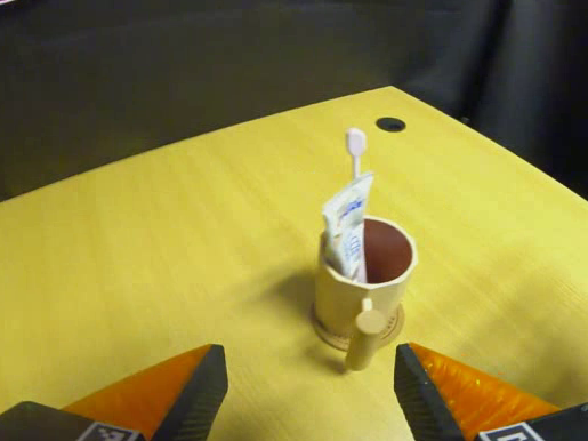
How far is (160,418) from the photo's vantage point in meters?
0.088

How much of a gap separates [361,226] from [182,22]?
33.0 cm

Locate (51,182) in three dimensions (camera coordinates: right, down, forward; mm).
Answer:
(-339, -53, 429)

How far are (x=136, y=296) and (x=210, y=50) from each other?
1.106 ft

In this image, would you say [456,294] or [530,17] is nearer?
[456,294]

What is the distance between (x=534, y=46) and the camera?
2.032 feet

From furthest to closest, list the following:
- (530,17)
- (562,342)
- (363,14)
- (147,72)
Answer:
(530,17)
(363,14)
(147,72)
(562,342)

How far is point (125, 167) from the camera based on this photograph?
49.6 centimetres

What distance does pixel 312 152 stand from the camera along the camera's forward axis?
546 millimetres

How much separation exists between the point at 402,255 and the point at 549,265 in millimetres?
239

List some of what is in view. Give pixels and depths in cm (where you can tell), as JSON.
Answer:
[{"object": "cup", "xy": [363, 291], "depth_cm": 24.9}, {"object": "big wooden desktop", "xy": [97, 274], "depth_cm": 36.5}, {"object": "toothpaste", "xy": [346, 225], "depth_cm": 23.7}, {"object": "toothbrush", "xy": [356, 153]}, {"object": "round coaster", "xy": [387, 335]}]

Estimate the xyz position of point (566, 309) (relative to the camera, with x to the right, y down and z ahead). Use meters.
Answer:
(0.305, 0.122, 0.321)

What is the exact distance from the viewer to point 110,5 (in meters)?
0.287

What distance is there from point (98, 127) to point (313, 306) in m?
0.355

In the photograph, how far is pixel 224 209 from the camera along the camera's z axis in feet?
1.473

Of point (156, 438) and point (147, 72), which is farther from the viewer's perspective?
point (147, 72)

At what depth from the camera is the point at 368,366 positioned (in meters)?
0.300

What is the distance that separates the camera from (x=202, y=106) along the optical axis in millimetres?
483
